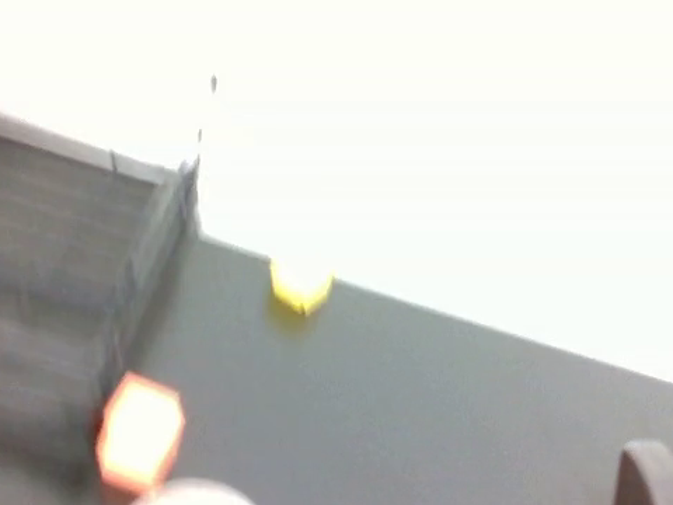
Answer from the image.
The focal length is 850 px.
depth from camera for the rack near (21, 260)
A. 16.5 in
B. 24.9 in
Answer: B.
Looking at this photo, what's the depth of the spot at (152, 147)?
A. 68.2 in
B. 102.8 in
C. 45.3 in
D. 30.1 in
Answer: D.
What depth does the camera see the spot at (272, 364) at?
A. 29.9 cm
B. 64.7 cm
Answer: B.
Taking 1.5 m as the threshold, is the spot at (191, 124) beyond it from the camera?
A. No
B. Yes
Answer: A.
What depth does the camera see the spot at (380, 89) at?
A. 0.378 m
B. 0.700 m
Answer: B.
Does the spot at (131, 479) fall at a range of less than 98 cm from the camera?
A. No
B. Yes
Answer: B.
